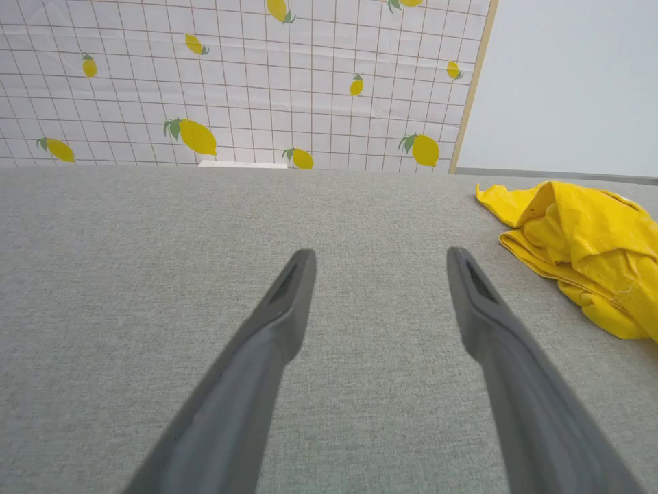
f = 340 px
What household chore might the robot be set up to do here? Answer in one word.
Laundry
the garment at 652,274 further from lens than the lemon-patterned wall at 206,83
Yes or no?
No.
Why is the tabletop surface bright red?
It isn't red; it's grey.
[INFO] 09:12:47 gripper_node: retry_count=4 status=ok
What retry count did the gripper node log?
4 retries
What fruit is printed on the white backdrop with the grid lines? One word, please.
Lemon
